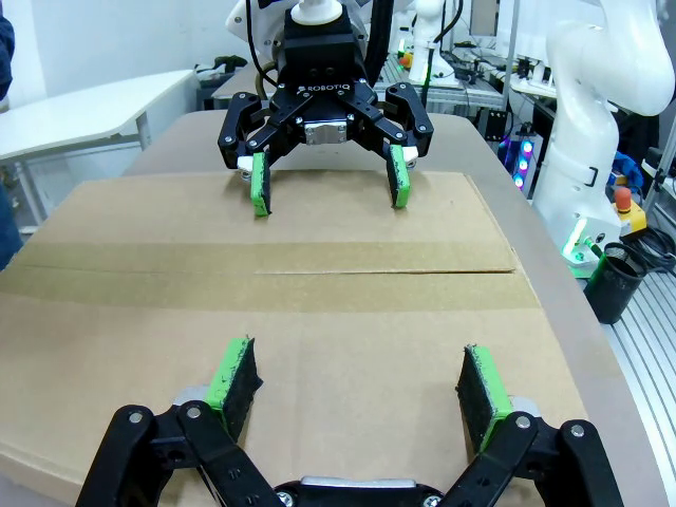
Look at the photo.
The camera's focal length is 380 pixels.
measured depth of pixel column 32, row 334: 6.0 inches
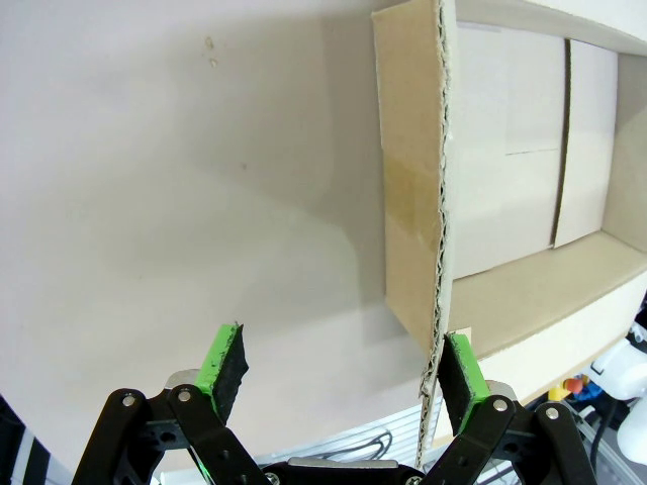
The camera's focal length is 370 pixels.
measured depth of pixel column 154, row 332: 11.4 inches
